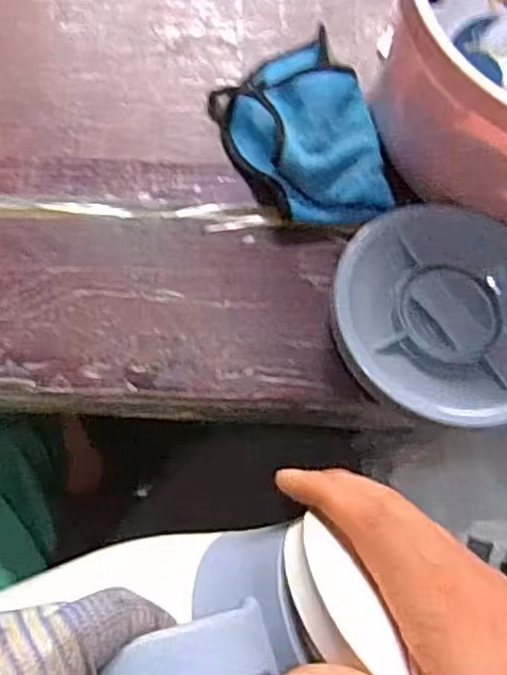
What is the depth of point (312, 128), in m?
0.474
